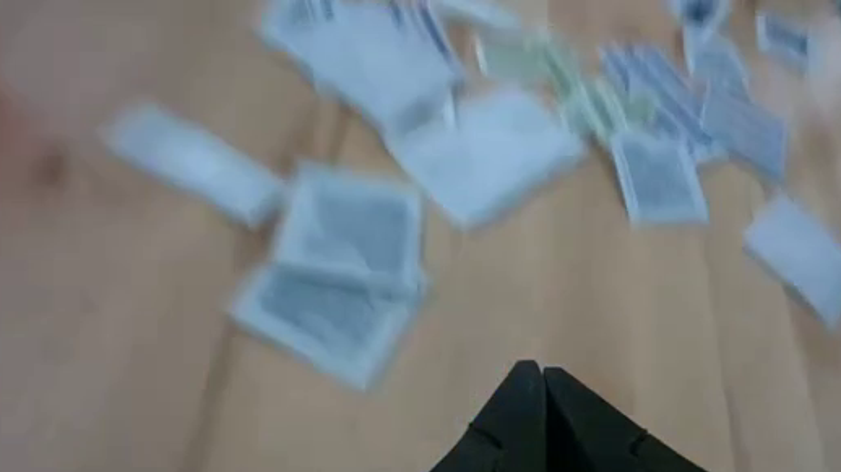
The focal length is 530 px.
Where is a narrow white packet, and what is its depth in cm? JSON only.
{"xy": [164, 145], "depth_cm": 18.7}
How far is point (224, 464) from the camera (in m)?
0.146
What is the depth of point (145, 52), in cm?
20.4
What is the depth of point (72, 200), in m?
0.167
